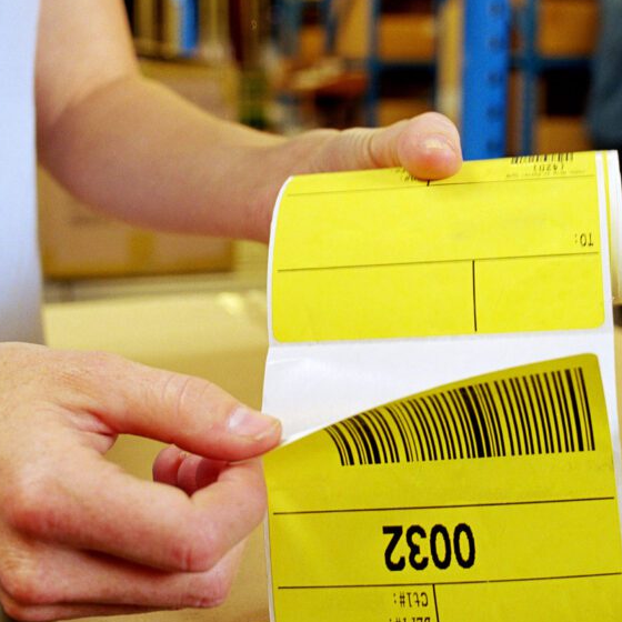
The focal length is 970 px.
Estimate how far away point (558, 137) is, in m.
4.309
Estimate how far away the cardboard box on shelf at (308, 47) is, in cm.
757.4
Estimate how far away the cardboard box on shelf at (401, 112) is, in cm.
587.1
